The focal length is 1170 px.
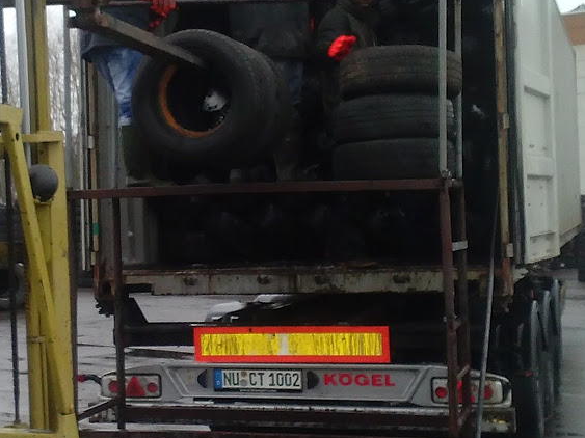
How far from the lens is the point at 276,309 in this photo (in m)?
6.92

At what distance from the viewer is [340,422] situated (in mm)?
5707

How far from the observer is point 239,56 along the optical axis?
6215 mm

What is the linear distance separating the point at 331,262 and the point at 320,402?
1271 mm

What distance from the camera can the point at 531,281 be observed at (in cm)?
847

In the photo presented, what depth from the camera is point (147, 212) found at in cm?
716

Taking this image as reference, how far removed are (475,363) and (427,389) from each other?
1.30 metres

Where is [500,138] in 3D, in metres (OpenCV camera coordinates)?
(1.09, -0.43, 6.27)

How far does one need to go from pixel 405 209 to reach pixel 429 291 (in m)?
1.23

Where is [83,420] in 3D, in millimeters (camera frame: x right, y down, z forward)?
(-1145, 1110, 6346)

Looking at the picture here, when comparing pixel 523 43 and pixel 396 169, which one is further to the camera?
pixel 523 43

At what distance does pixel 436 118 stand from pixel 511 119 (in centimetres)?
66

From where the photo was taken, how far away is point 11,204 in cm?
399

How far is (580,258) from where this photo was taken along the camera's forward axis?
25.2 metres

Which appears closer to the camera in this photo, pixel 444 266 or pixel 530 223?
pixel 444 266

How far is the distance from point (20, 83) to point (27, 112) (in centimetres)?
11

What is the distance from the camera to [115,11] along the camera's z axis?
6450 mm

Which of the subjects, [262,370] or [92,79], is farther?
[92,79]

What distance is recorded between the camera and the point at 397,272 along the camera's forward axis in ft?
19.7

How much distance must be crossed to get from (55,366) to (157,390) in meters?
2.11

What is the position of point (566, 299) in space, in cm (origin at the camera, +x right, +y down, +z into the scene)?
(486, 143, 2125)
